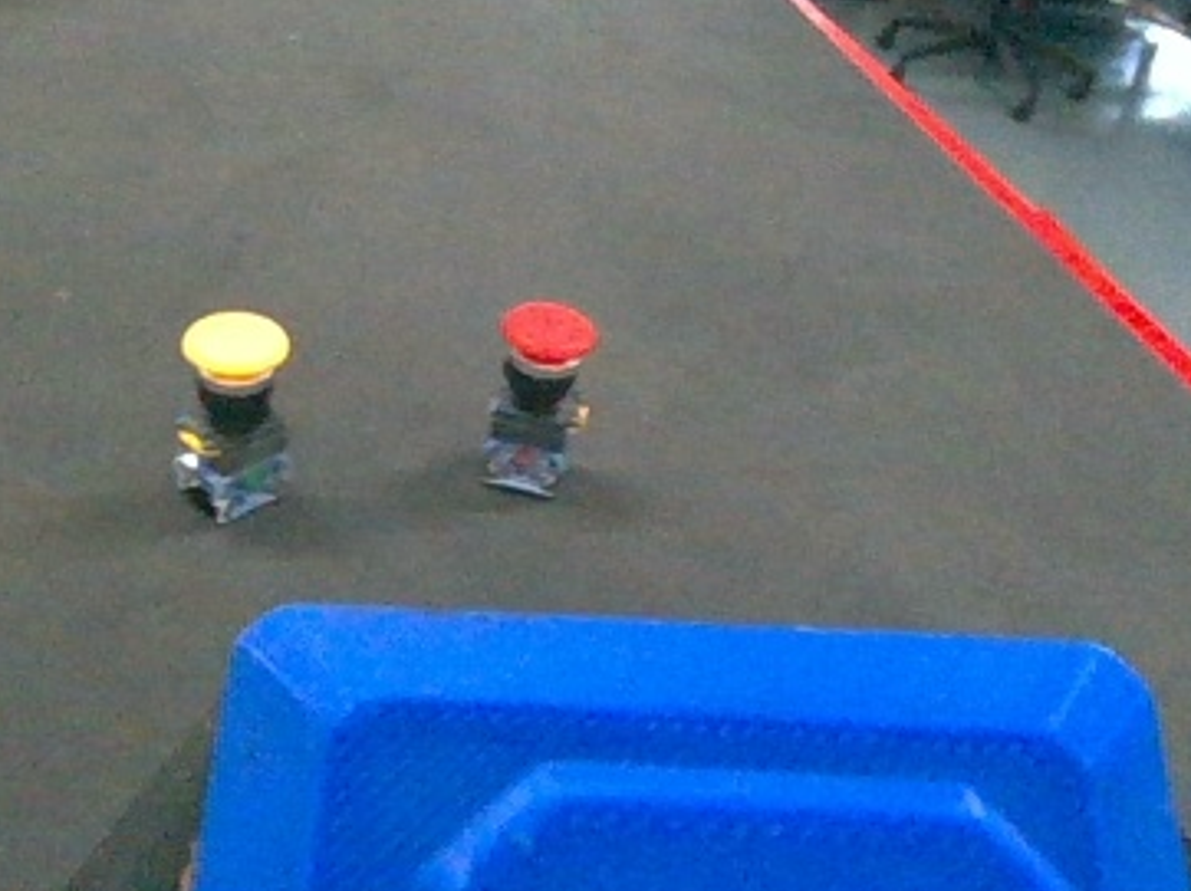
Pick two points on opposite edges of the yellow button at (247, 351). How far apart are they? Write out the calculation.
Actual span ≈ 3.9 cm
Edges: (182, 351), (287, 351)
Span in the image = 287 - 182 = 105 px
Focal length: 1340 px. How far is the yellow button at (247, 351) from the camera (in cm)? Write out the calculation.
Distance = focal length * actual span / span in the image = 1340 * 3.9 / 105 = 49.8 cm
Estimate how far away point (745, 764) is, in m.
0.066
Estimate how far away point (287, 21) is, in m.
1.079
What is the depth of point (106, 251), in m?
0.718
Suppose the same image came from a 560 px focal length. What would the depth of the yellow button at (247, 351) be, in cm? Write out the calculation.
Distance = focal length * actual span / span in the image = 560 * 3.9 / 105 = 20.8 cm
